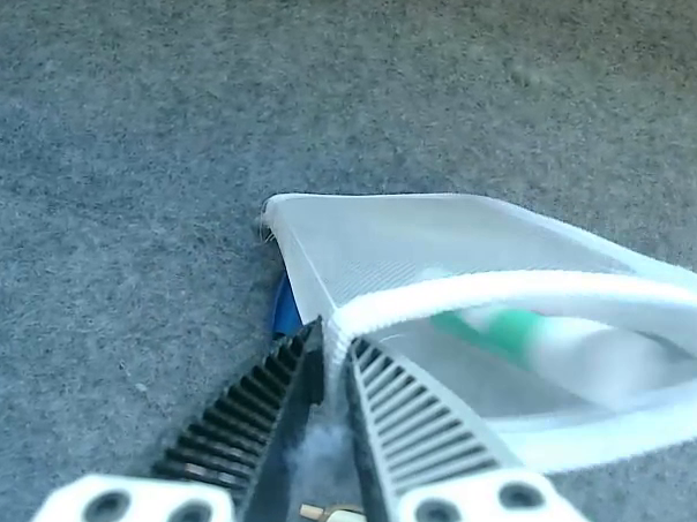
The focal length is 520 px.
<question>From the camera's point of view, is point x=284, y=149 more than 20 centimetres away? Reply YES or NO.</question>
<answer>YES</answer>
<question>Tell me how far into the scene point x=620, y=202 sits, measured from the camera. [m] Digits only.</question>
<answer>0.351</answer>
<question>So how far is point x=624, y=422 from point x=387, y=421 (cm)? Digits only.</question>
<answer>7.9</answer>
